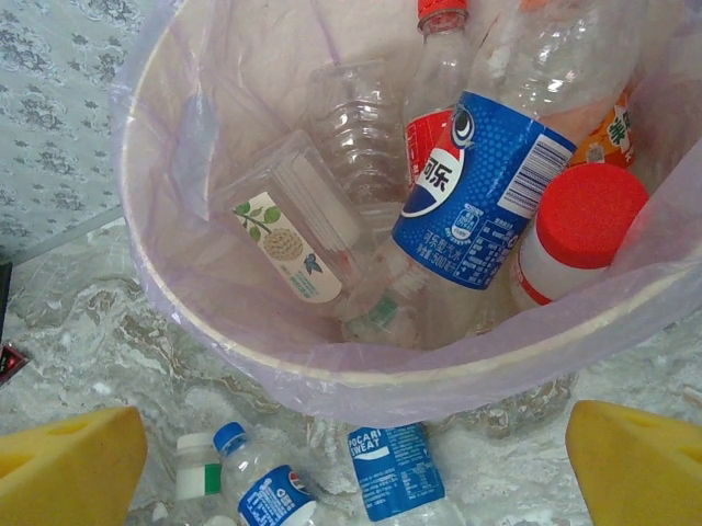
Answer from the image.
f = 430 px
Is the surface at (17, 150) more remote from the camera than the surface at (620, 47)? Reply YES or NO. YES
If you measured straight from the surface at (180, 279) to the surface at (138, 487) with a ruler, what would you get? 16.8 in
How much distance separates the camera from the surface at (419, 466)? 13.3 in
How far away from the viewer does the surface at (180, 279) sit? 6.8 in
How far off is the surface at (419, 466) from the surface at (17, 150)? 24.2 in
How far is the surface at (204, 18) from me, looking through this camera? 9.0 in
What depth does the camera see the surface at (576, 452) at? 3.6 in
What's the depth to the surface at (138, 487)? 18.8 in
